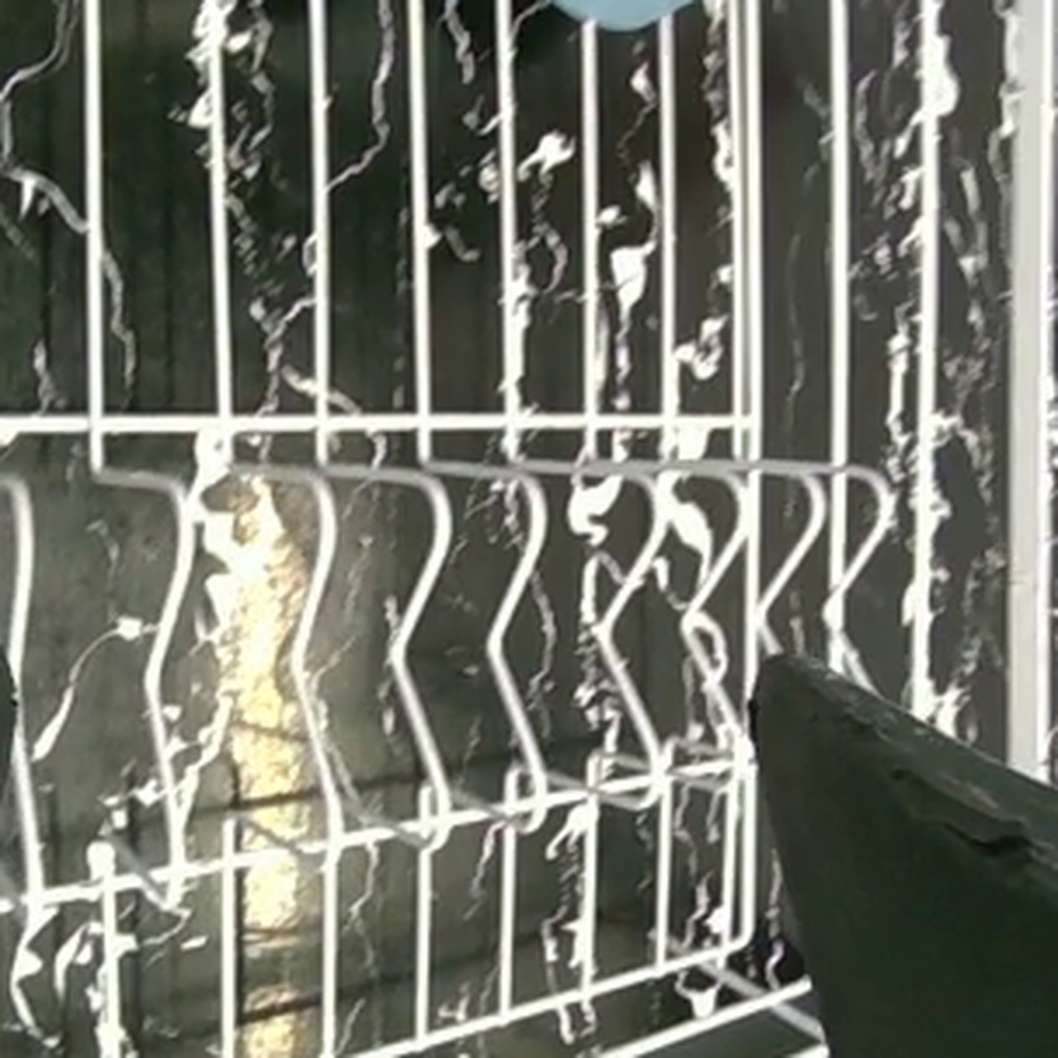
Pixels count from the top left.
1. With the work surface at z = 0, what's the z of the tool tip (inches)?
The tips are 7.7 inches up.
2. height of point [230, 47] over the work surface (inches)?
It's 0.0 inches up.
